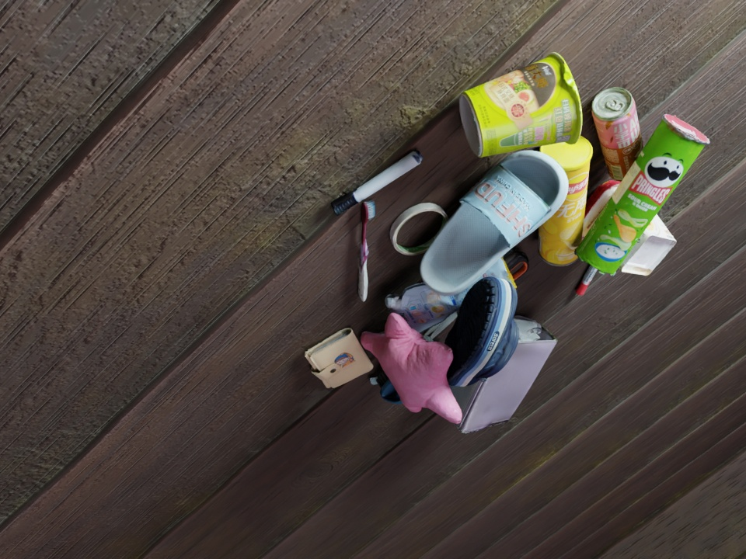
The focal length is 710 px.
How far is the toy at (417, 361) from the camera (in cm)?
105.8
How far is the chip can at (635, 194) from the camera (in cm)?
101.3
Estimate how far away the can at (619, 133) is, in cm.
100.7
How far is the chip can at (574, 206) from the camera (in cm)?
104.4
